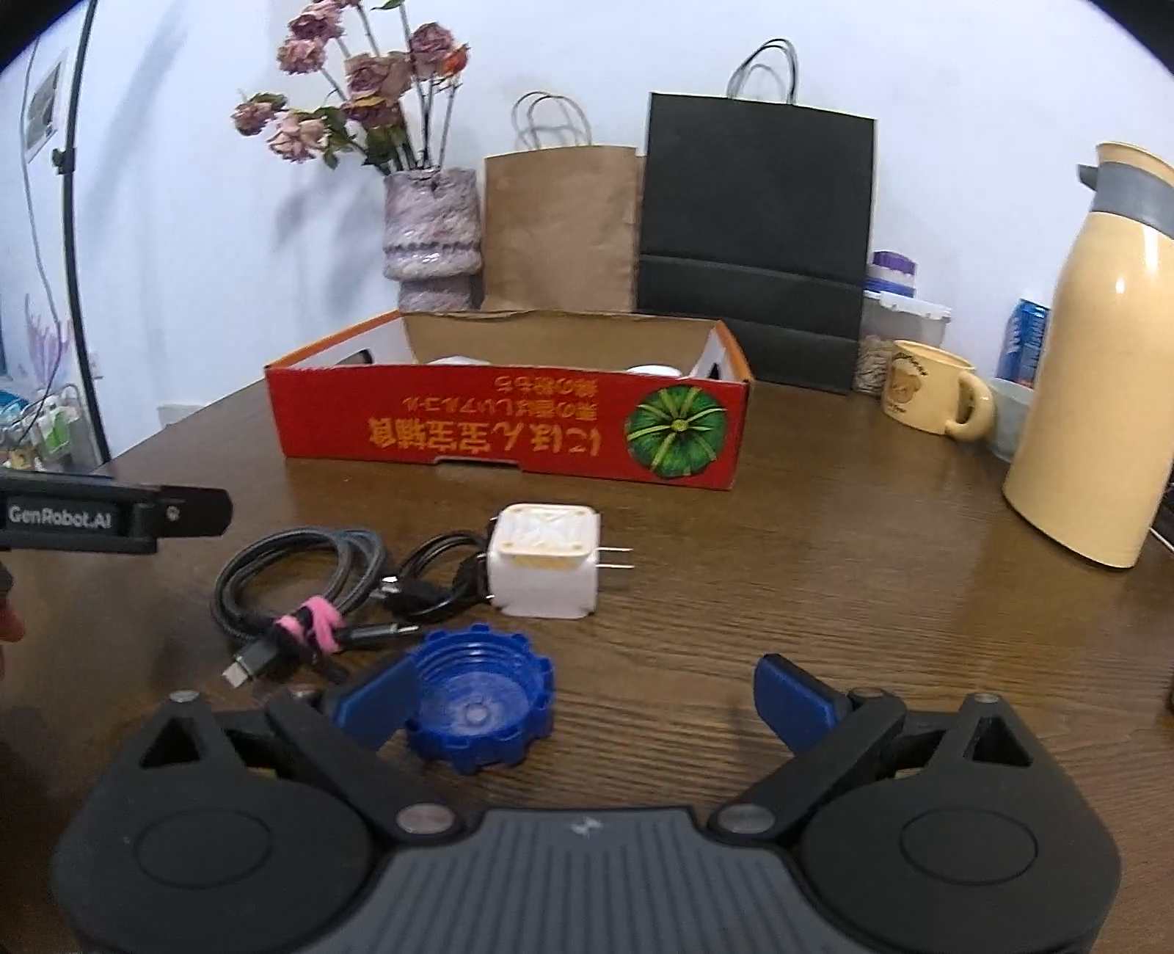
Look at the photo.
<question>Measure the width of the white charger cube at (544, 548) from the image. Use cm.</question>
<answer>about 4.4 cm</answer>
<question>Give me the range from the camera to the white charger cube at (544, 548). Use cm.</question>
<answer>about 21.5 cm</answer>
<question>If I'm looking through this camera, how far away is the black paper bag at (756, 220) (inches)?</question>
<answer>about 19.5 in</answer>
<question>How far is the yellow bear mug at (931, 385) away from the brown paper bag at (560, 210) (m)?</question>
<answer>about 0.470 m</answer>
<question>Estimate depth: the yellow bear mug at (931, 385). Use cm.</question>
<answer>about 44.9 cm</answer>
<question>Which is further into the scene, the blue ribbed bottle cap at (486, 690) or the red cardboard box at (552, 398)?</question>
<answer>the red cardboard box</answer>
